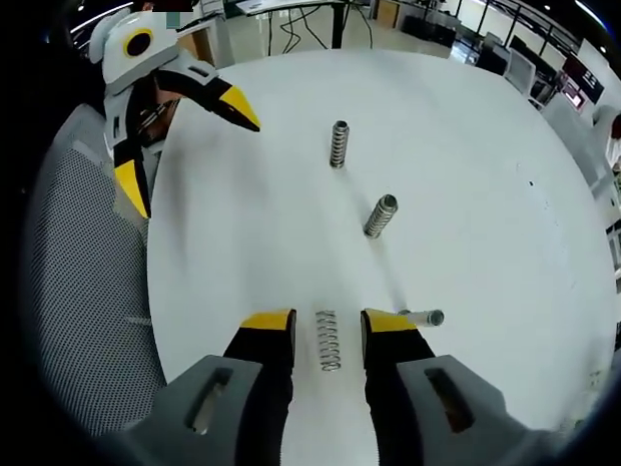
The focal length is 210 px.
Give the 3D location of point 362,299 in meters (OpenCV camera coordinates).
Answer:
(0.042, 0.055, 0.167)

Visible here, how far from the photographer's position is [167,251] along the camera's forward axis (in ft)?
0.613

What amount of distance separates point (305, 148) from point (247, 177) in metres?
0.078

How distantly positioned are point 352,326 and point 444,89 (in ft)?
1.667

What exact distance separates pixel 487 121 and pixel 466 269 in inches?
15.02

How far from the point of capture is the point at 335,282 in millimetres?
174

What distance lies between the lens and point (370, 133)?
255mm

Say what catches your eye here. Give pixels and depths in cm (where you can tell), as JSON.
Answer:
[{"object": "loose spring", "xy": [329, 339], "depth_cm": 15.3}, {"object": "mesh chair", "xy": [82, 297]}]

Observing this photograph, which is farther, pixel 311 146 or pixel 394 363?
pixel 311 146

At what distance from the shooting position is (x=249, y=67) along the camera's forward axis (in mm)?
362

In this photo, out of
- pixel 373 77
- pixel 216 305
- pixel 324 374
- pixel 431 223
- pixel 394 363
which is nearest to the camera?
pixel 394 363

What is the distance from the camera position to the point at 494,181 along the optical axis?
225 millimetres

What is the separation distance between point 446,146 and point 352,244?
224 mm

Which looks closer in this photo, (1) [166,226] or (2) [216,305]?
(2) [216,305]

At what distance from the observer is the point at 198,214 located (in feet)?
0.670

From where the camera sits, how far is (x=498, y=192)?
0.706 feet

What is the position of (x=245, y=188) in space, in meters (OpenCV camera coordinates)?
(-0.070, -0.047, 0.217)

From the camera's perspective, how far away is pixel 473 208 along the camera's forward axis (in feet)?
0.668
